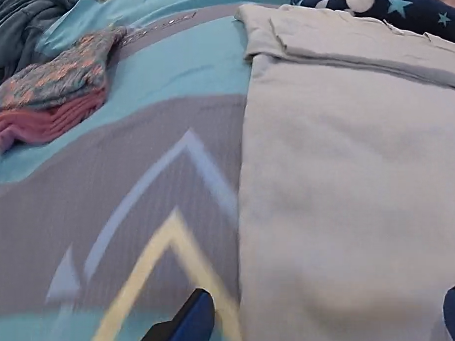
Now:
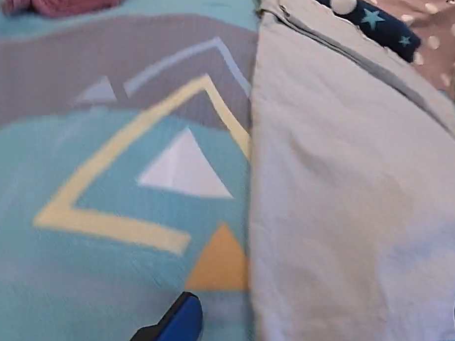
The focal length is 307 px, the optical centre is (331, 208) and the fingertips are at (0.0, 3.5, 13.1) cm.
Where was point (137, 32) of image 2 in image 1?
[102, 157]
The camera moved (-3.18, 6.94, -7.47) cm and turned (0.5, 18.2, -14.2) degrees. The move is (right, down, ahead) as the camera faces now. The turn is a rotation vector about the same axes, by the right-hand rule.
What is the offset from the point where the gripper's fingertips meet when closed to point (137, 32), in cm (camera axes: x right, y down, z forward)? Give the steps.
Match in image 1: (102, 157)
Lens distortion: noticeable, but triangulation still works here
Corrected for the turn = (102, 157) rotated by (-0.5, -18.2, 14.2) degrees = (-72, 51)
Disparity in x = -72 − 137 = -209 px
Pixels from centre = -72 − 331 = -403 px
Depth = (focal length × move right − pixels from centre × move ahead) / disparity = (307 × (-3.18) − (-403) × (-7.47)) / (-209) = (-976.26 − 3010.41) / (-209) = -3986.67 / (-209) = 19.1 cm
Right of the camera ≈ -16.6 cm
Down from the camera ≈ -15.1 cm
From the fingertips = (right, down, depth) − fingertips = (-16.6, -15.1, 19.1) − (0.0, 3.5, 13.1) = (-16.6, -18.6, 6.0) cm
Between the fingers? no
